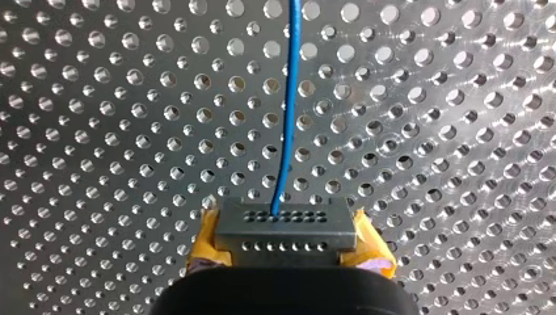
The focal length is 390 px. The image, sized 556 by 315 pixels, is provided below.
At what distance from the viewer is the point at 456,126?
222mm

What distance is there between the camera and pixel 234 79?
227 mm

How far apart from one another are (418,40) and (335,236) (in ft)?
0.443

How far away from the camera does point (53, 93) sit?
24.1cm

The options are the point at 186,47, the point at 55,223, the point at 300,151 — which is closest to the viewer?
the point at 186,47

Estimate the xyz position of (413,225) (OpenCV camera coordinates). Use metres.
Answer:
(0.085, 0.036, 0.250)

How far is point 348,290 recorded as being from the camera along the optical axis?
0.078 metres

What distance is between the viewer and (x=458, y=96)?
219 mm

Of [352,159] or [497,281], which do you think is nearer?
[352,159]

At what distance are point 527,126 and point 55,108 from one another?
0.906 feet

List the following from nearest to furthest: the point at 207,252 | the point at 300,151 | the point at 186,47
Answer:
the point at 207,252, the point at 186,47, the point at 300,151

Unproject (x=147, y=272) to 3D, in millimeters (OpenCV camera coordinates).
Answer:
(-98, 77, 292)

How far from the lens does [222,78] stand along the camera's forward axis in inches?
8.87

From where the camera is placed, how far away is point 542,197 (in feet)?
0.765

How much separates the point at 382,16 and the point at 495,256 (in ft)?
0.546

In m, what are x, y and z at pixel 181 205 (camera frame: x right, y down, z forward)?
(-0.066, 0.025, 0.265)

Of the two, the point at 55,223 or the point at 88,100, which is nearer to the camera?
the point at 88,100

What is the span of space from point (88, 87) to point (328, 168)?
0.153 meters

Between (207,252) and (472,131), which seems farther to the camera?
(472,131)

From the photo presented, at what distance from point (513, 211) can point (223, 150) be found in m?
0.180

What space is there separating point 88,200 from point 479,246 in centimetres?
25.9

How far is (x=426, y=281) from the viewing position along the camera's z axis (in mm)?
267

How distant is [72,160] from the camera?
0.260 m
